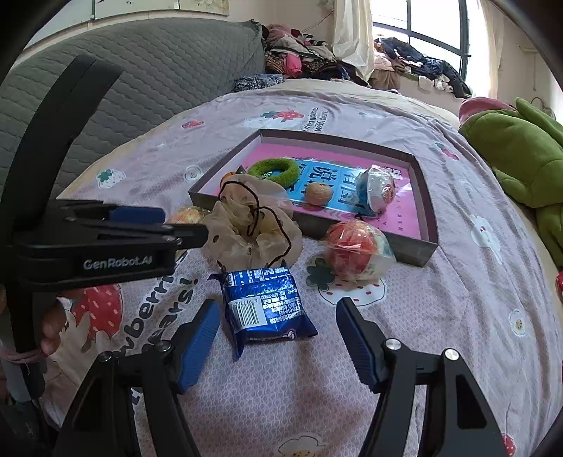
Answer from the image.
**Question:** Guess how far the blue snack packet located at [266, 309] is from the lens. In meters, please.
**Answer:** approx. 0.144 m

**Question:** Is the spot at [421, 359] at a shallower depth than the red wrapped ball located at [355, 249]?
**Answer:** yes

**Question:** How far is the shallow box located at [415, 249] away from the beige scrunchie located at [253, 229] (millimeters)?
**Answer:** approx. 165 mm

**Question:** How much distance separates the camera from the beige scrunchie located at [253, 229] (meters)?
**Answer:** approx. 0.205 m

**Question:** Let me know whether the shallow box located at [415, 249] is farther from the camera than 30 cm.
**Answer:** no

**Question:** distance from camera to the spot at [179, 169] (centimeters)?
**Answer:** approx. 34.0 cm

